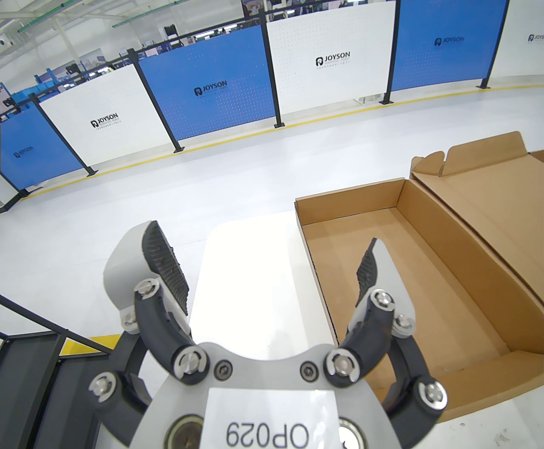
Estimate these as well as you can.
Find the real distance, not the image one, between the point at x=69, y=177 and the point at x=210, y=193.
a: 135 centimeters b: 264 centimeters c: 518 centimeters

b

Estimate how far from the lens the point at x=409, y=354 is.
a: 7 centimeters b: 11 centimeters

a

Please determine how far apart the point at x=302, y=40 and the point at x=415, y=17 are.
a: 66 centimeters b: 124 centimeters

b

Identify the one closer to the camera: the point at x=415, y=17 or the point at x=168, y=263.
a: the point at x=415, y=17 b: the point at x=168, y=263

b

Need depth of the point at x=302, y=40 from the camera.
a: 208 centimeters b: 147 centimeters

a

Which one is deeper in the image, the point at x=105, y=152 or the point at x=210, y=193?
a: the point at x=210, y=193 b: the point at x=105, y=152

b

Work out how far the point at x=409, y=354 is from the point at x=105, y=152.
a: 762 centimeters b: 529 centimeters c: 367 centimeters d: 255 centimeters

c

